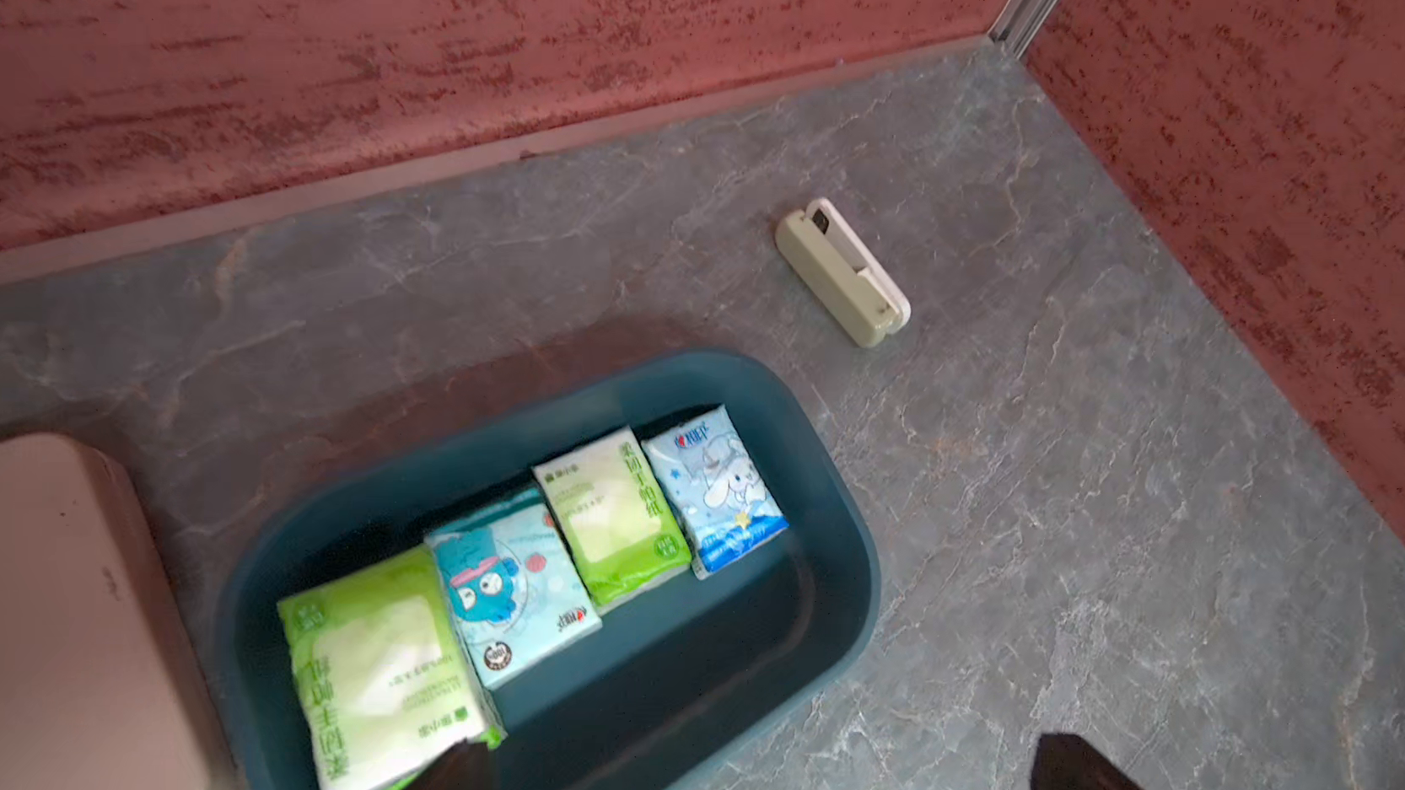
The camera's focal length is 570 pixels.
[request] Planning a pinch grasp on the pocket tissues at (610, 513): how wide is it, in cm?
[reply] Approx. 5.1 cm.
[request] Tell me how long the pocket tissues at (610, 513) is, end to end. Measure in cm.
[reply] Approx. 7.5 cm.
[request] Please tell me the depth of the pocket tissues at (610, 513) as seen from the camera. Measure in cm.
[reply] Approx. 27.9 cm.
